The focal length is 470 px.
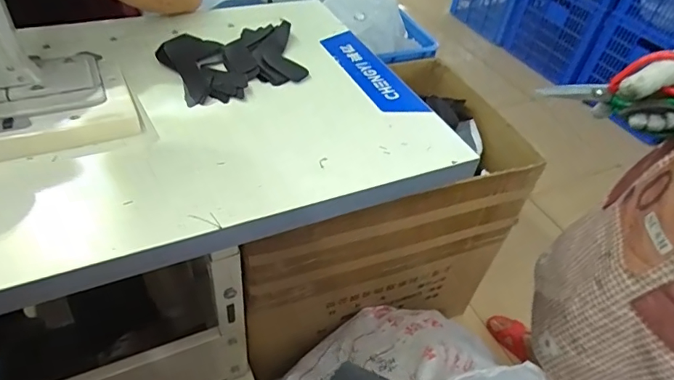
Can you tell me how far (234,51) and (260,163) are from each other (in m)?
0.253

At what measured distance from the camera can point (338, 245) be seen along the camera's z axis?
34.37 inches

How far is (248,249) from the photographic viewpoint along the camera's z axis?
2.543 feet

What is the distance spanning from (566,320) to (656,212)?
0.718 ft

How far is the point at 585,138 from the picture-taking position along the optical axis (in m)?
1.796

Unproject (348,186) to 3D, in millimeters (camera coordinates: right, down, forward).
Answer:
(15, -4, 579)

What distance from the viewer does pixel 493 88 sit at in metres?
2.116

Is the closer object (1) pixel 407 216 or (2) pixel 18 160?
(2) pixel 18 160

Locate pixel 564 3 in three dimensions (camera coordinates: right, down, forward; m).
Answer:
(0.998, -0.815, 2.101)

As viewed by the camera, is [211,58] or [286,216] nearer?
[286,216]

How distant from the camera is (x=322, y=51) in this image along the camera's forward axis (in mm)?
801

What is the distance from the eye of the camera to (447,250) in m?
1.050

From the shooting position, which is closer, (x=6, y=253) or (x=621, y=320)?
(x=6, y=253)

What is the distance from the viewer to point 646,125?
24.93 inches

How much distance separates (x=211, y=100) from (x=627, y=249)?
60.3 cm

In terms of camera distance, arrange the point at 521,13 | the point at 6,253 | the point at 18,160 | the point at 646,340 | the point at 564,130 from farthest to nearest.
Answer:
the point at 521,13
the point at 564,130
the point at 646,340
the point at 18,160
the point at 6,253

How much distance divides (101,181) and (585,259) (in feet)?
2.284

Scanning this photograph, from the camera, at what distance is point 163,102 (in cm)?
64.8

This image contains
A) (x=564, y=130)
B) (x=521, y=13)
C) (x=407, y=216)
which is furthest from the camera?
(x=521, y=13)

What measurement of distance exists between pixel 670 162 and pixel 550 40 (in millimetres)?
1626

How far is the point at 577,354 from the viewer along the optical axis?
0.721 metres

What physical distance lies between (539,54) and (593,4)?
0.274 m

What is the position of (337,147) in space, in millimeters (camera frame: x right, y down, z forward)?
(0, -57, 630)
